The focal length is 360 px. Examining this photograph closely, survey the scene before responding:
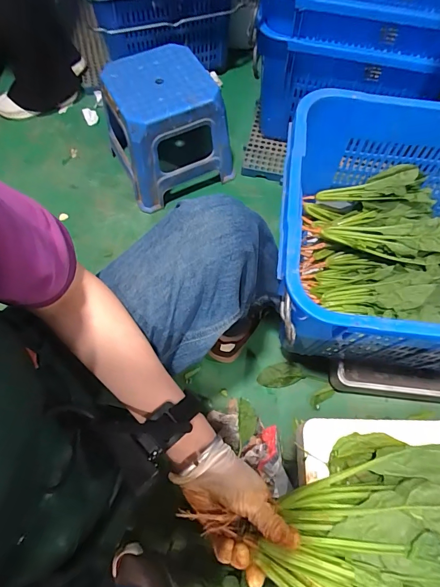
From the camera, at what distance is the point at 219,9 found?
2.964 ft

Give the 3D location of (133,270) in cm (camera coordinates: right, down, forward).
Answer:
(-9.6, -2.5, 39.9)

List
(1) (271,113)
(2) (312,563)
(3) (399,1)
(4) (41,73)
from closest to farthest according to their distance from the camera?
(2) (312,563), (3) (399,1), (1) (271,113), (4) (41,73)

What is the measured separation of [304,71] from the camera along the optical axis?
2.636 feet

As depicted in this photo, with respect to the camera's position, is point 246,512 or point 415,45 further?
point 415,45

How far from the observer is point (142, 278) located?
15.47 inches

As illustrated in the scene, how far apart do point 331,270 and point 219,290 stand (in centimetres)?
41.5

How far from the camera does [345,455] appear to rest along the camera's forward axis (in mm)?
412

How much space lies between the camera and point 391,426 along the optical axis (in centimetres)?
41.5

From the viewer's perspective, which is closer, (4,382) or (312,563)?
(4,382)

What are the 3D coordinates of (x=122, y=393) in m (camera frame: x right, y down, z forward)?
(-0.101, 0.104, 0.371)

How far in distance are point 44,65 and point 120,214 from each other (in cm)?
55.9

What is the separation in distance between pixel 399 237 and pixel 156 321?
0.497m

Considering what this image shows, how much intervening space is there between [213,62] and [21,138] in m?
0.631

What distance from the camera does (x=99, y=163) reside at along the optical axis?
3.376 feet

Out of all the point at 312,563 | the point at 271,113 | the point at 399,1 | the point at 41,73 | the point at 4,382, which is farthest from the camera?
the point at 41,73

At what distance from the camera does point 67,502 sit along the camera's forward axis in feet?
1.233

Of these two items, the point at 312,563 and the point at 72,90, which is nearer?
the point at 312,563

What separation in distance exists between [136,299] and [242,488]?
0.721 feet

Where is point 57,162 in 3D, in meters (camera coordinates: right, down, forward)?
(-0.475, -0.381, 1.039)

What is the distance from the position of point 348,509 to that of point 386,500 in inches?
1.56

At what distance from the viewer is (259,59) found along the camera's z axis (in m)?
0.815

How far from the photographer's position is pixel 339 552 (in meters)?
0.339
